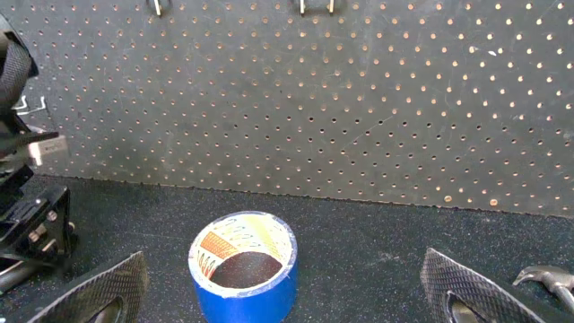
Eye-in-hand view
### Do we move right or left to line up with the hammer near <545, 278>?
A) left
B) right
B

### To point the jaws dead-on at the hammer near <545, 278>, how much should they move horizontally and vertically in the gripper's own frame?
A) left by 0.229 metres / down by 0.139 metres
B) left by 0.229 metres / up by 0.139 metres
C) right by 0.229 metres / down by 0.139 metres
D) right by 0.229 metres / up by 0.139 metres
C

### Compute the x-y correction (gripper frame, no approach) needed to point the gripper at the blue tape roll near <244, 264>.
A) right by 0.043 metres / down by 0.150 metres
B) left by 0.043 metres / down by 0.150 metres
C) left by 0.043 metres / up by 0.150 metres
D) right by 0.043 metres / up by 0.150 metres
B

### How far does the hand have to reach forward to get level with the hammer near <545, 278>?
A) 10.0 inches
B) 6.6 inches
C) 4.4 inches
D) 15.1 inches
C

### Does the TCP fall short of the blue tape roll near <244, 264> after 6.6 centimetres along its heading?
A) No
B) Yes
B

